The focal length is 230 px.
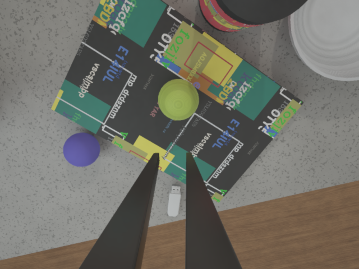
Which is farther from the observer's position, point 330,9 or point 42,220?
point 42,220

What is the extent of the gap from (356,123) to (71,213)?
0.417 m

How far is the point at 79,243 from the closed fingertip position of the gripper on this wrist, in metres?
1.462

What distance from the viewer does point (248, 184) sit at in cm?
33.5

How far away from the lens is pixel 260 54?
27.2 cm

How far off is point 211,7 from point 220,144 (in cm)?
15.3

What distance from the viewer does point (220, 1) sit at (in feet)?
0.506

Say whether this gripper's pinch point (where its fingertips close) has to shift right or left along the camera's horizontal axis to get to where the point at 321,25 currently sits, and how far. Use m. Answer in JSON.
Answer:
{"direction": "right", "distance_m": 0.160}

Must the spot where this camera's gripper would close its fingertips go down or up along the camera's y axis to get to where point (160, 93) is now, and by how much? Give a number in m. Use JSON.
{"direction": "up", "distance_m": 0.055}

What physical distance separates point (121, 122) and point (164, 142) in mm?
58

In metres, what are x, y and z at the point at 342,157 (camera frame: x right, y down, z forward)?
(0.221, 0.031, 0.318)

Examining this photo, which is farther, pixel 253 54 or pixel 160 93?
pixel 253 54

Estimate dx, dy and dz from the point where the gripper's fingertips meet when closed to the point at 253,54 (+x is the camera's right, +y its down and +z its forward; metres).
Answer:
(0.090, -0.107, 0.126)

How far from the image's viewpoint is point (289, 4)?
0.140 metres

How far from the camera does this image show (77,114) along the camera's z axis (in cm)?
27.5

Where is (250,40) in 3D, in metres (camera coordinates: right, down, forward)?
(0.081, -0.107, 0.266)

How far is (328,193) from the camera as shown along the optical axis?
3.971 ft

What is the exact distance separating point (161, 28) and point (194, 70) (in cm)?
5.4

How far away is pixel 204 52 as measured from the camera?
0.249 m

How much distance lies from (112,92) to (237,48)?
0.152 m

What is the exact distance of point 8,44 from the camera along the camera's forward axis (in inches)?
10.62

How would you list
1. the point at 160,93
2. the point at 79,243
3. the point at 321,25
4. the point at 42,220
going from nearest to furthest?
the point at 160,93 < the point at 321,25 < the point at 42,220 < the point at 79,243

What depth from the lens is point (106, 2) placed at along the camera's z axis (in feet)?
0.766

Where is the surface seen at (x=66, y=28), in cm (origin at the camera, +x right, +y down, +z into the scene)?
(-12.7, -11.9, 26.3)

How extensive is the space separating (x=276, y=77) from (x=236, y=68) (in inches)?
2.41

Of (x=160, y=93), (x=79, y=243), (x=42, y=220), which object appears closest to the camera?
(x=160, y=93)
